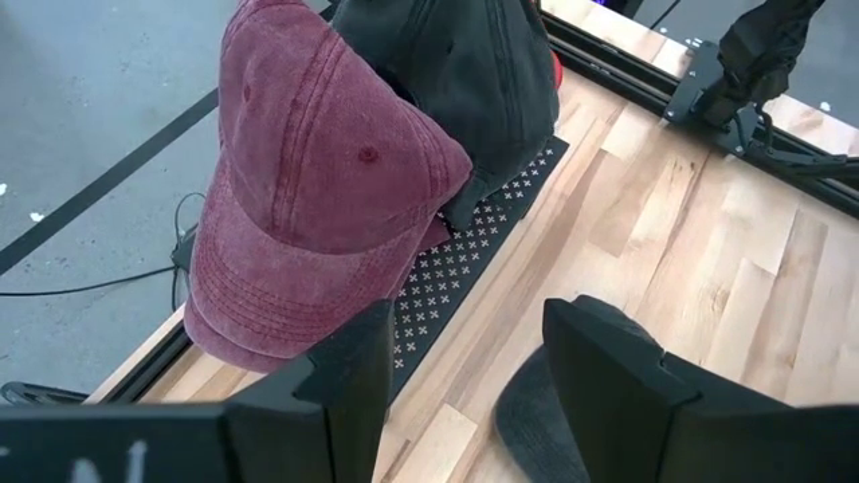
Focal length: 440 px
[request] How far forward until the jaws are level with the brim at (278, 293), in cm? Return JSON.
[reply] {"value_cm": 13.9}
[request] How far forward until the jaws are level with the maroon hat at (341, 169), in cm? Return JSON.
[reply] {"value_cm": 10.9}
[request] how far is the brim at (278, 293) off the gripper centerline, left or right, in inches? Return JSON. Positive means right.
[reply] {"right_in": -4.1}
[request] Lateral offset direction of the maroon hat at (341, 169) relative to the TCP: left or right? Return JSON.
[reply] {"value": "left"}
